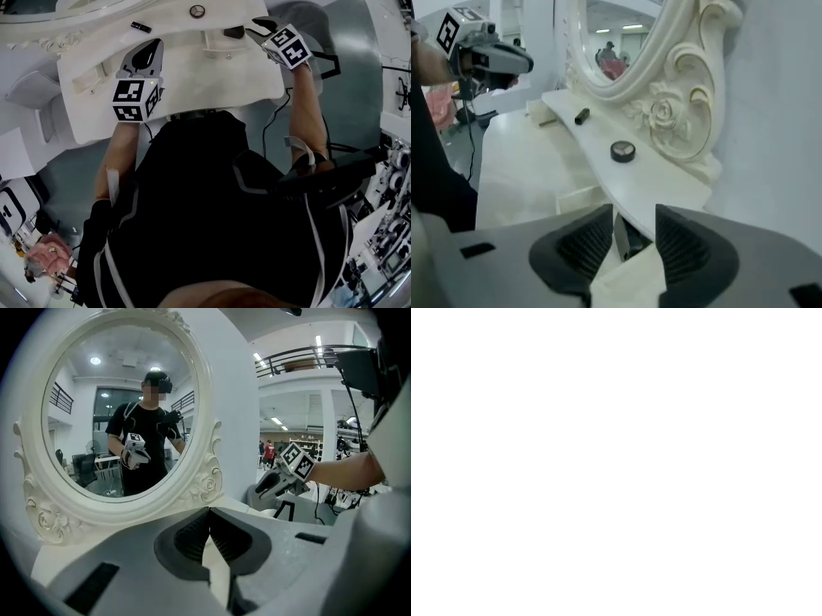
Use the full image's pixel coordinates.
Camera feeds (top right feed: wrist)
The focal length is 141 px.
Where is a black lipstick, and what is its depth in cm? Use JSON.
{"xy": [579, 115], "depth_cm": 36.8}
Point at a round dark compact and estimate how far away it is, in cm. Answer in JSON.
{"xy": [622, 150], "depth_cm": 26.7}
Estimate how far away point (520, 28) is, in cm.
77.5
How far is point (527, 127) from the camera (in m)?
0.494
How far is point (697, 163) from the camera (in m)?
0.227
